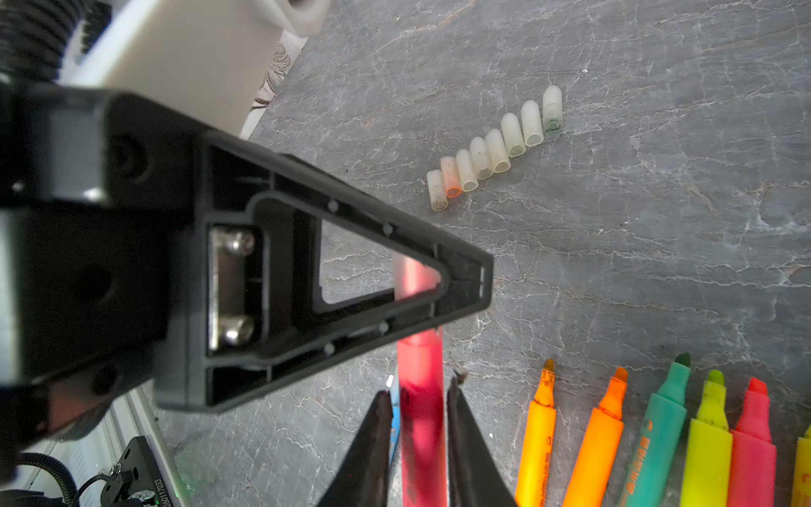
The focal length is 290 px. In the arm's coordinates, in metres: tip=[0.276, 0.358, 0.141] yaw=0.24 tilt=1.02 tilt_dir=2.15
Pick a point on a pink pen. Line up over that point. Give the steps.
Pink pen: at (753, 469)
Spot straight below the gripper: (412, 407)
Gap right in the image ≈ 0.111 m
Gap up in the image ≈ -0.026 m
Image right, in the arm's axes = (cos(yaw), sin(yaw)) = (cos(0.24), sin(0.24)) = (0.971, 0.238)
Image up, in the arm's axes = (-sin(yaw), cos(yaw)) = (-0.238, 0.971)
Move = gap right · image right + gap up · image up = 0.111 · (0.971, 0.238) + (-0.026) · (-0.238, 0.971) = (0.114, 0.001) m
New position = tip + move = (0.276, 0.358) + (0.114, 0.001) = (0.390, 0.359) m
Distance to move = √(0.114² + 0.001²) = 0.114 m
Lined up before moving (within 0.02 m)? 0.114 ≥ 0.02, so no
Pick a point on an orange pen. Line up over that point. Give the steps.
Orange pen: at (604, 432)
Spot straight below the gripper: (412, 407)
Gap right in the image ≈ 0.055 m
Gap up in the image ≈ -0.014 m
Image right, in the arm's axes = (cos(yaw), sin(yaw)) = (cos(0.24), sin(0.24)) = (0.971, 0.238)
Image up, in the arm's axes = (-sin(yaw), cos(yaw)) = (-0.238, 0.971)
Move = gap right · image right + gap up · image up = 0.055 · (0.971, 0.238) + (-0.014) · (-0.238, 0.971) = (0.057, -0.001) m
New position = tip + move = (0.276, 0.358) + (0.057, -0.001) = (0.333, 0.357) m
Distance to move = √(0.057² + (-0.001)²) = 0.057 m
Lined up before moving (within 0.02 m)? 0.057 ≥ 0.02, so no
